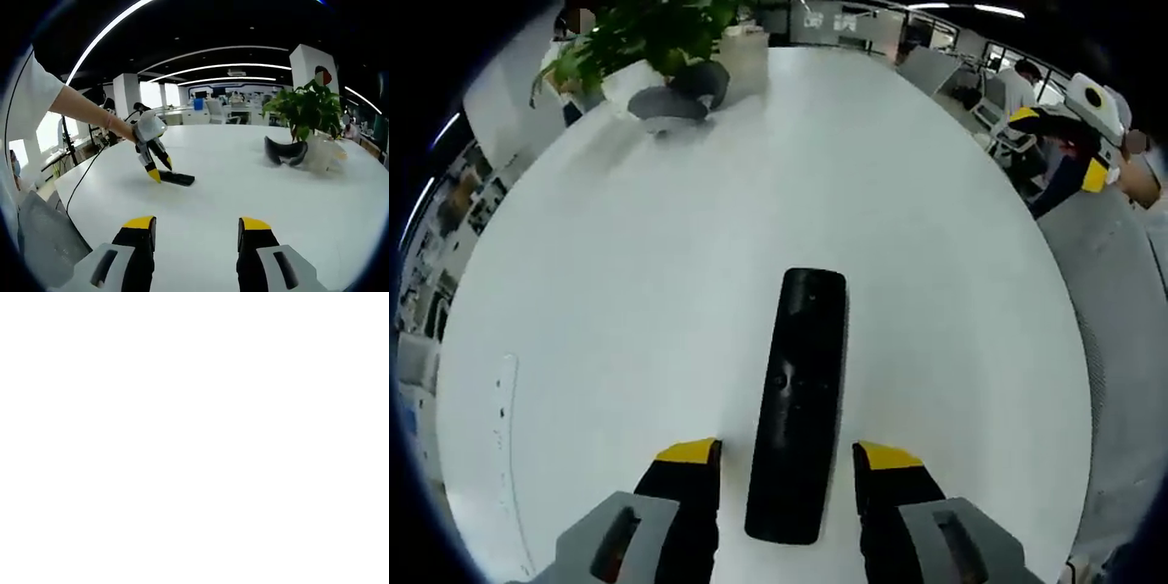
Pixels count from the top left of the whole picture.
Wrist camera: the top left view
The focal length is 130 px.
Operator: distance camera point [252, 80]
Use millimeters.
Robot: 4514
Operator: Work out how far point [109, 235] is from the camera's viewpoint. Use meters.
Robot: 0.19
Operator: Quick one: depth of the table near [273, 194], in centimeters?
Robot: 27
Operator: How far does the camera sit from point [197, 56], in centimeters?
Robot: 304
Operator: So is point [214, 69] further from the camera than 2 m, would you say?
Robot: yes
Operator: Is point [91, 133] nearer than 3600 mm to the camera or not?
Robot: yes
